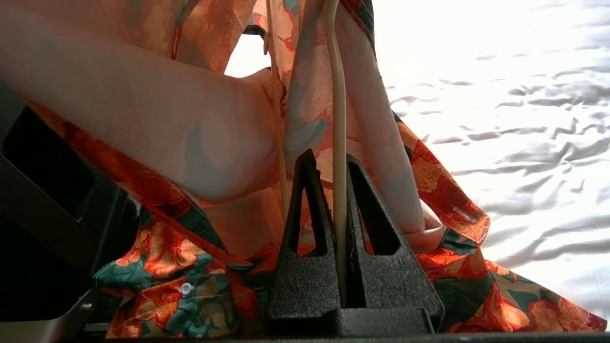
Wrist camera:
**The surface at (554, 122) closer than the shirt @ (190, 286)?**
No

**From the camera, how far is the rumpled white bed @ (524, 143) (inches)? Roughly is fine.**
The rumpled white bed @ (524, 143) sits about 18 in away.

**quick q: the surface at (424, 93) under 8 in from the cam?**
No

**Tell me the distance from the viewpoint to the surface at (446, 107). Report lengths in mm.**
502 mm from the camera.

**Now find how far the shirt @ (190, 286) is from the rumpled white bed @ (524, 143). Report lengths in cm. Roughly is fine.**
Best guess: 49 cm.

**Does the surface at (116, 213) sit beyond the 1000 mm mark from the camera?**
No

